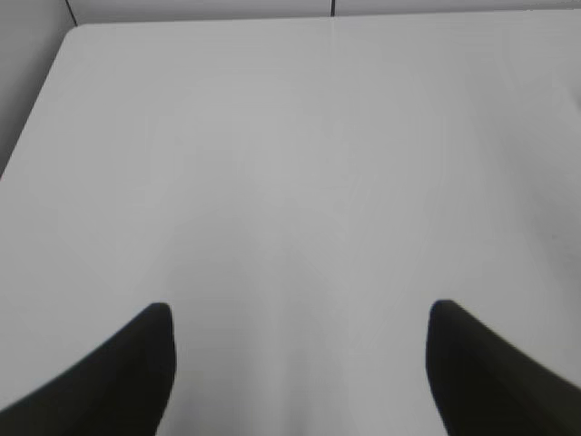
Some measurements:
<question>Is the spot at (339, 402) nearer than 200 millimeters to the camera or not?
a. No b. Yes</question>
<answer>a.</answer>
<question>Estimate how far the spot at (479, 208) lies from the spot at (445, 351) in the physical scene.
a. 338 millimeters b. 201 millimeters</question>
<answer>a.</answer>
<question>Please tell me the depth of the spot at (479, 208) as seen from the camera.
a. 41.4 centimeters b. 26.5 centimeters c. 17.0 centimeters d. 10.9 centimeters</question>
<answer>a.</answer>
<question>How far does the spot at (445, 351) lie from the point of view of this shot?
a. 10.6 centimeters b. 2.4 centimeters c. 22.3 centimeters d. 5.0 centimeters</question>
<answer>a.</answer>
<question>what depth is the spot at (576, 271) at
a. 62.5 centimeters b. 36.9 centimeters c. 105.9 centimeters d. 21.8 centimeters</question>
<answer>b.</answer>
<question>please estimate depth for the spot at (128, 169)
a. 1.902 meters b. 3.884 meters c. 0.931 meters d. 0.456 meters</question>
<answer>d.</answer>
